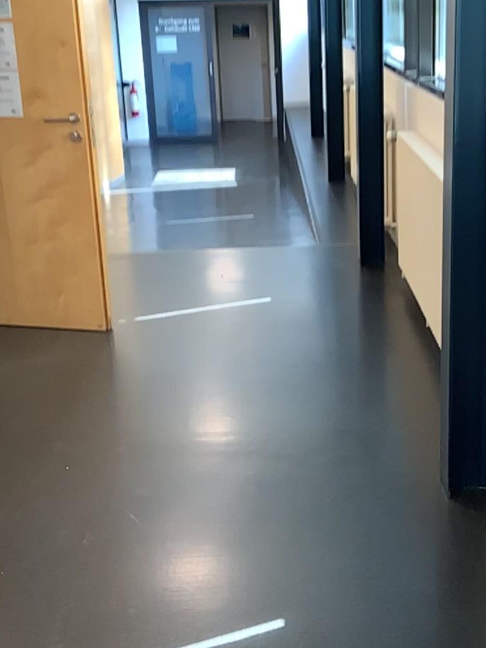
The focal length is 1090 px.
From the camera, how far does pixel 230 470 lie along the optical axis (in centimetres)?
377

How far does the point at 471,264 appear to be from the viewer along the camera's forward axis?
385 centimetres

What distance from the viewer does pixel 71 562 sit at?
126 inches

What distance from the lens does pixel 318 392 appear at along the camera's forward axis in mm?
4443

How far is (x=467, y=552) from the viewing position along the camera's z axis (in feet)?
10.3

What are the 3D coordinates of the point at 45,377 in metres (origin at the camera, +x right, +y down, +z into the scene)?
(-0.85, 0.23, 4.82)

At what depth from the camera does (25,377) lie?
4.83 m

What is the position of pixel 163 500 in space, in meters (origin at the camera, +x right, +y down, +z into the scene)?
(-0.26, 0.57, 3.57)

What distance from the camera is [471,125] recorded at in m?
3.88

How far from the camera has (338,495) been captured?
11.6ft

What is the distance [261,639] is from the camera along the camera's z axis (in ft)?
9.06
